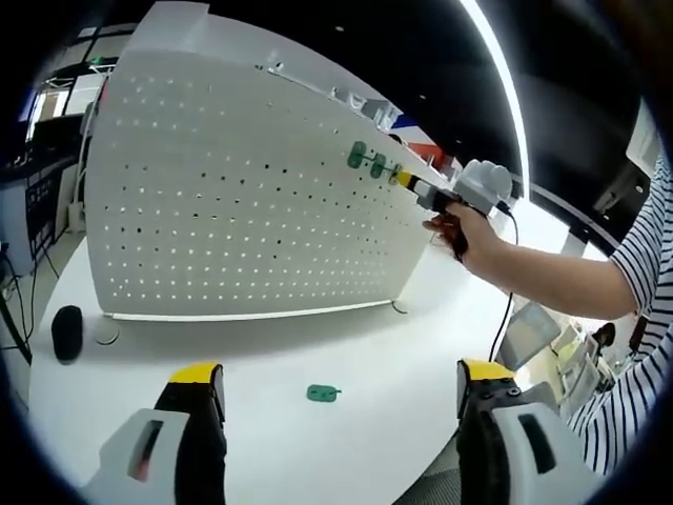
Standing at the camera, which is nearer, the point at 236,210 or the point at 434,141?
the point at 236,210

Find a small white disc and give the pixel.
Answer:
(105, 335)

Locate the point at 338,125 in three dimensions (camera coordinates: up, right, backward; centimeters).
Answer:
(19.0, -0.1, -27.4)

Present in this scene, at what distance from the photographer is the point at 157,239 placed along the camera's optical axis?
0.699 ft

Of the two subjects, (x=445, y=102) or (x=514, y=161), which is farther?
(x=514, y=161)

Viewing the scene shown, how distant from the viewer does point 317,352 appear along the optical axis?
1.182 feet

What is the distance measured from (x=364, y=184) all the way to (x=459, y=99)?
334.6 cm

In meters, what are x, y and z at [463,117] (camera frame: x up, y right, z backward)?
(2.302, 2.006, -2.621)

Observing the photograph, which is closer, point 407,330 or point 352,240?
point 352,240

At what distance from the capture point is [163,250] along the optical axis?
226mm

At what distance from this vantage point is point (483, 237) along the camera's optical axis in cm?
24.8

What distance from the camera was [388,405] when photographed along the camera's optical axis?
0.300 m

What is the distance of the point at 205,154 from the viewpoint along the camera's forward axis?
20.2cm

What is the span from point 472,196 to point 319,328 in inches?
13.91

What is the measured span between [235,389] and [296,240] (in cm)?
23.9

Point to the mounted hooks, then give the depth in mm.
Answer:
(358, 156), 320 mm

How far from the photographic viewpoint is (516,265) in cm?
21.9

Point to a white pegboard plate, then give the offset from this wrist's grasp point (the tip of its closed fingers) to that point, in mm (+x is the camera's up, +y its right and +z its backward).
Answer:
[242, 200], offset (127, -121, -136)

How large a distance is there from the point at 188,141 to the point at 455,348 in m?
0.708

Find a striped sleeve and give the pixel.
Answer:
[640,254]

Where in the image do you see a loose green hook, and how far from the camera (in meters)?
[323, 395], 0.278 meters

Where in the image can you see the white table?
(315, 348)

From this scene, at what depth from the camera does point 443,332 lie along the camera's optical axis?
579 millimetres
